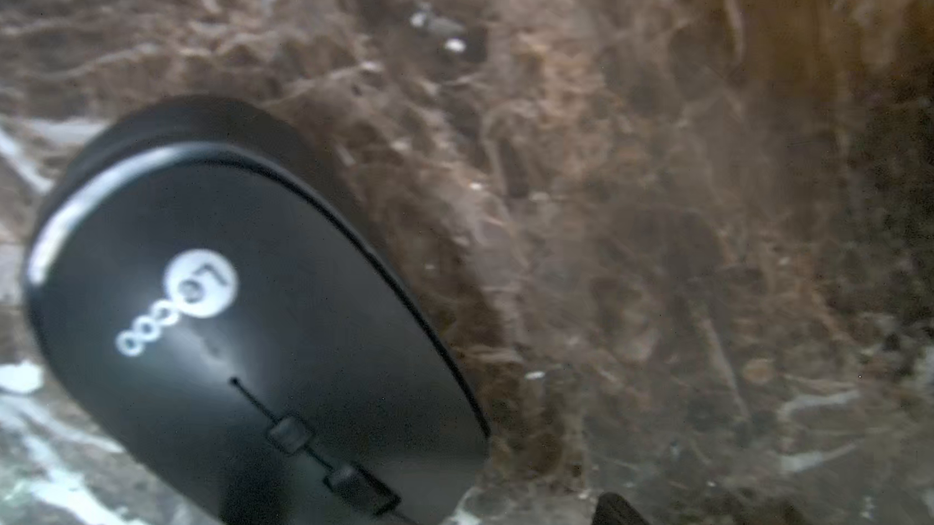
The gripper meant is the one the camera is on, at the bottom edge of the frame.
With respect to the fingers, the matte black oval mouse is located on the left.
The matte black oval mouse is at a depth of 2.5 inches.
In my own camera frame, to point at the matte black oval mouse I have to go up.
